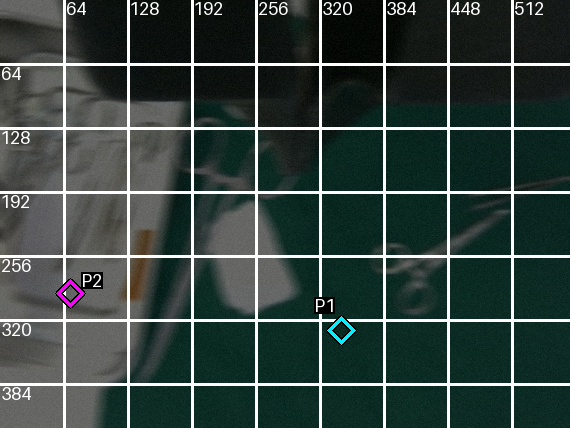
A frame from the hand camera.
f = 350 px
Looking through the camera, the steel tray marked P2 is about 11 inches away.
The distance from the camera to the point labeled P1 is 12 inches.
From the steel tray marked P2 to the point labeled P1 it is 9 inches.
